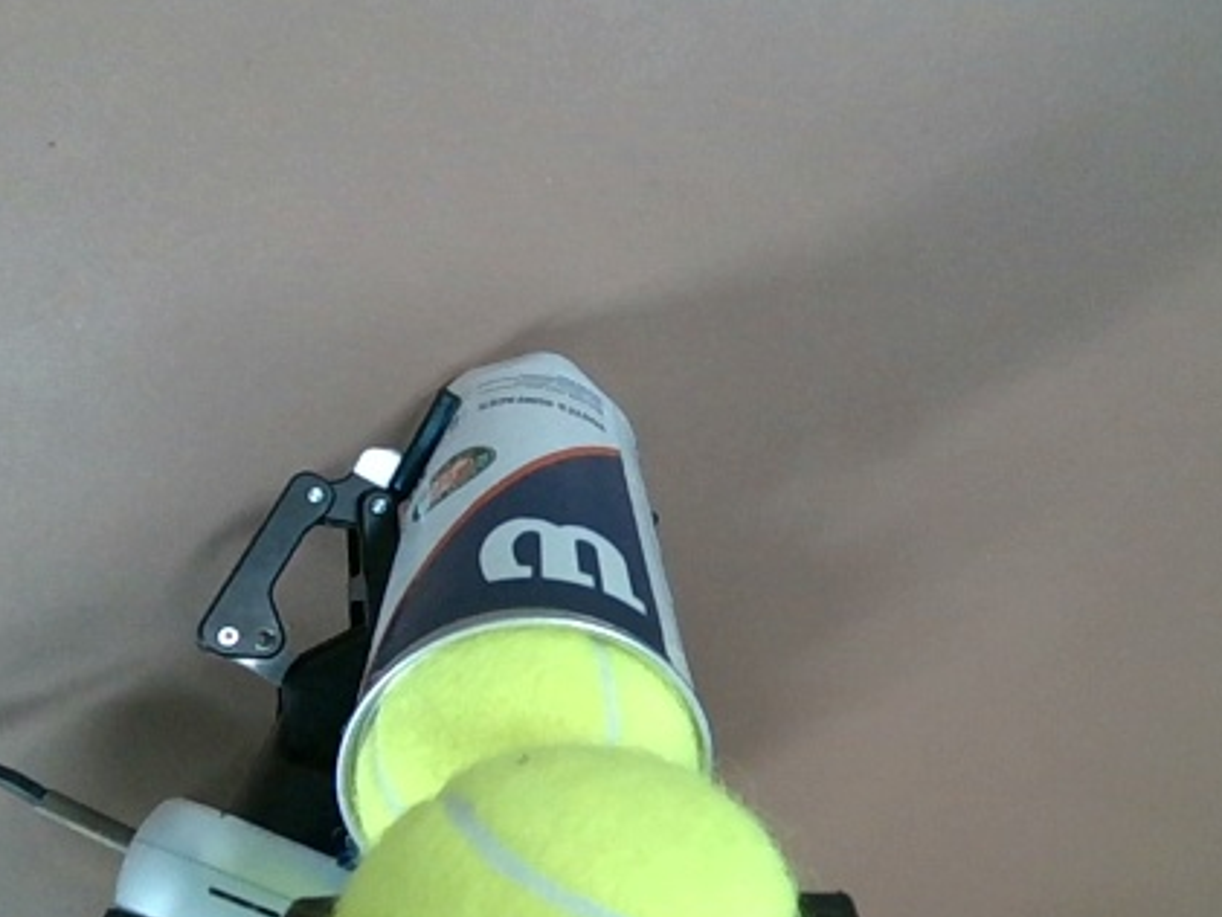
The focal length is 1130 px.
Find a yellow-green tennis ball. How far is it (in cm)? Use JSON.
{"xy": [518, 686], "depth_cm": 21.2}
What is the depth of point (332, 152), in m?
0.374
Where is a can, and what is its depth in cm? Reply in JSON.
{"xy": [526, 625], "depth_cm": 21.6}
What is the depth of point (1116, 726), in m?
0.489
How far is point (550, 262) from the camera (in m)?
0.394
